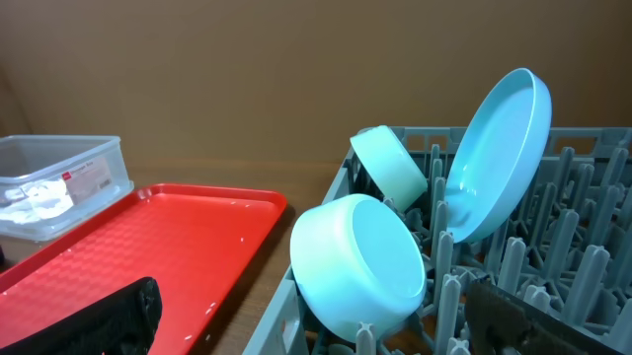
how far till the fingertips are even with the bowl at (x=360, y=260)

96 millimetres in the pointing direction.

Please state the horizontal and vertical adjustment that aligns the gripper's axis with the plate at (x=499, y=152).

Move the gripper 207 millimetres to the right and 52 millimetres down.

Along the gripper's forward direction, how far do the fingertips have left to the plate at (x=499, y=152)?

About 267 millimetres.

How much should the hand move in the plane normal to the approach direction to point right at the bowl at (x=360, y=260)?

Aligning the claw with the bowl at (x=360, y=260) in the tool frame takes 31 millimetres to the right and 66 millimetres down.

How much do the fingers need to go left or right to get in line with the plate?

207 millimetres to the right, roughly.

